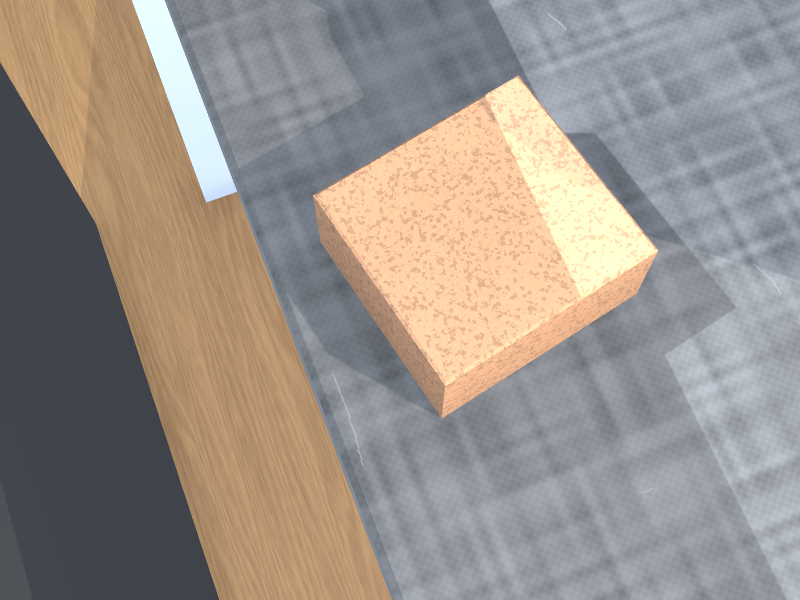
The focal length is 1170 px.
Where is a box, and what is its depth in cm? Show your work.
Position in the image: (482, 243)
Endpoints: (369, 312), (592, 169)
Span in the image = sqrt((592 - 369)^2 + (312 - 169)^2) = 265 px
Real span ≈ 6.9 cm
Depth = focal length * real span / span in the image = 1170 * 6.9 / 265 = 30.5 cm
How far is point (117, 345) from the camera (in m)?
1.07
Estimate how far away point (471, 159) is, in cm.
30.0
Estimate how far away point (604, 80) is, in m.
0.34
